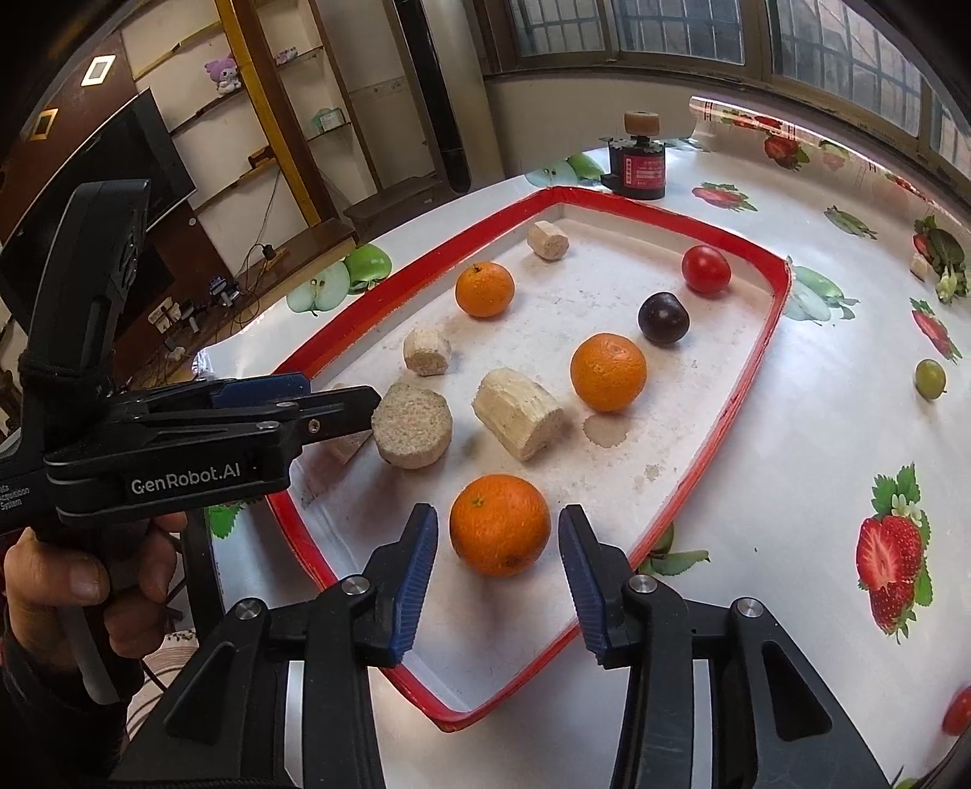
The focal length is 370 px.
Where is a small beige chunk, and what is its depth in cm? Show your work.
Location: (510, 403)
Opposite edges: (486, 374), (547, 443)
Span in pixels = sqrt((547 - 486)^2 + (443 - 374)^2) = 92 px
Physical span ≈ 3.9 cm
Distance = focal length * physical span / span in pixels = 370 * 3.9 / 92 = 15.7 cm
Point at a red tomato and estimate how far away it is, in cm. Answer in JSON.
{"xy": [706, 269], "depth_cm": 18.5}
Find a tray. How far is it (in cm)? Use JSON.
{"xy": [632, 467], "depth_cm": 15.0}
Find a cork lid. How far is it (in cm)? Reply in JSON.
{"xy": [642, 124], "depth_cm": 23.9}
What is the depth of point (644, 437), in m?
0.156
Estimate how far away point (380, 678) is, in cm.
11.6
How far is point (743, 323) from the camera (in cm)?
18.3
